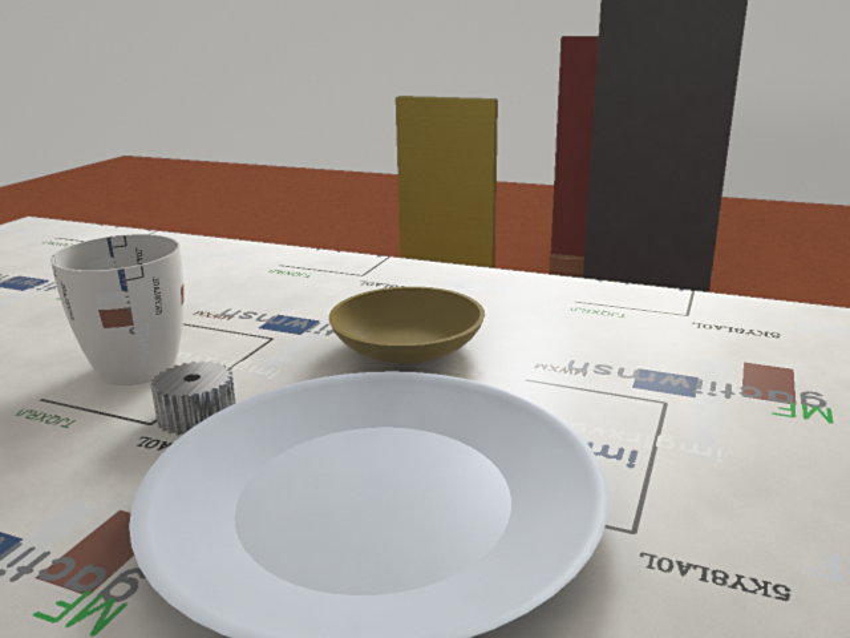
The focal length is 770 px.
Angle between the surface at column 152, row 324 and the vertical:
9 degrees
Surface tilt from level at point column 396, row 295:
61 degrees
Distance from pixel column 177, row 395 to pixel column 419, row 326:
17 centimeters
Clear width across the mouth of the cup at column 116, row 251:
6 centimeters
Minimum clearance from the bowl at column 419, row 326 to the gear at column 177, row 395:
7 centimeters
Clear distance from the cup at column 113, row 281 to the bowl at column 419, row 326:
8 centimeters
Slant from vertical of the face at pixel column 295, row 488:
90 degrees
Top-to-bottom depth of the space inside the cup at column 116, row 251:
7 centimeters
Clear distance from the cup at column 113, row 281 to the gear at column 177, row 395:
3 centimeters
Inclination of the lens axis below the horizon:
23 degrees
